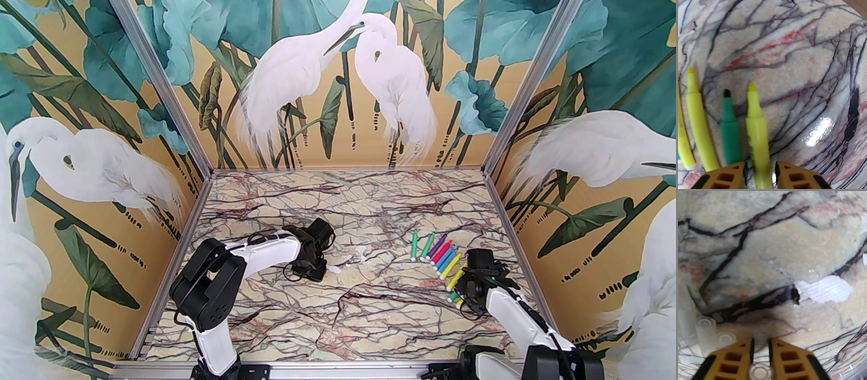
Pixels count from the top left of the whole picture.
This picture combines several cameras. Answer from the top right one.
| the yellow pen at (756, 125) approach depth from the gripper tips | 0.01 m |
